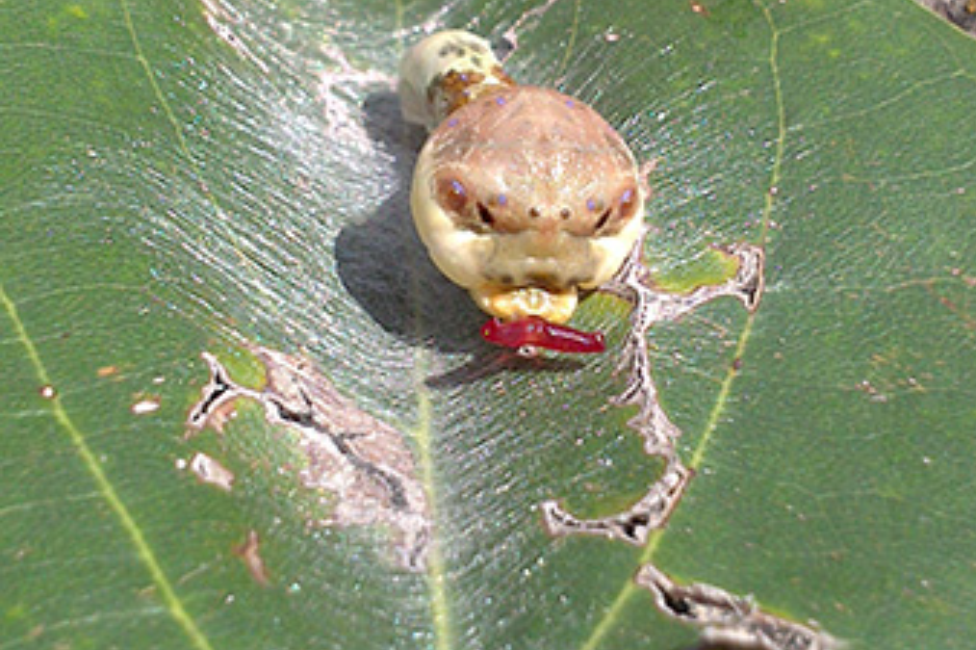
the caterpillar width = 16 mm
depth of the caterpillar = 170 mm
